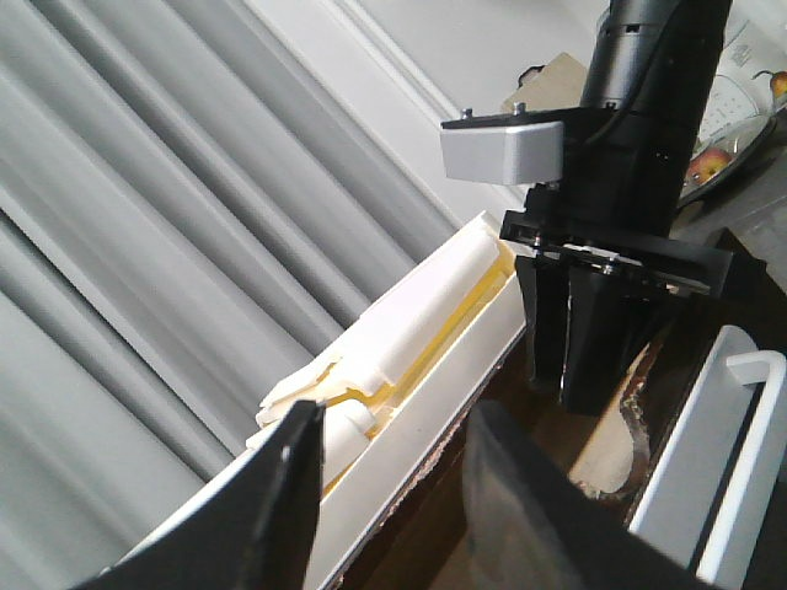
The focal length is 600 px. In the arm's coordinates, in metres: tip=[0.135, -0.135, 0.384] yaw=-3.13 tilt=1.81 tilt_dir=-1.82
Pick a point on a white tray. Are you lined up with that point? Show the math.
White tray: pixel (402, 364)
Going straight down, the gripper lands at: (463, 517)
Offset right in the image ≈ -0.006 m
Offset up in the image ≈ 0.236 m
Image right, in the arm's axes = (cos(yaw), sin(yaw)) = (cos(-3.13), sin(-3.13)) = (-1.000, -0.012)
Image up, in the arm's axes = (-sin(yaw), cos(yaw)) = (0.012, -1.000)
Move = offset right · image right + offset up · image up = -0.006 · (-1.000, -0.012) + 0.236 · (0.012, -1.000) = (0.009, -0.236) m
Target = tip + move = (0.135, -0.135) + (0.009, -0.236) = (0.144, -0.371) m
Distance to move = √(0.009² + (-0.236)²) = 0.236 m
Lined up (within 0.02 m)? 0.236 ≥ 0.02, so no
